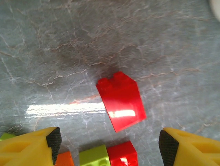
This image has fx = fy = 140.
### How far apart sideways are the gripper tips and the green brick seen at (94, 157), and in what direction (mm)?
left: 16 millimeters

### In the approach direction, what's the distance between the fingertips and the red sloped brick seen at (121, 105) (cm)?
~2.4 centimeters

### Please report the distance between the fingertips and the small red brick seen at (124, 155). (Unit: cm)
~7.6 centimeters

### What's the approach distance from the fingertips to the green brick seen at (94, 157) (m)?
~0.027 meters

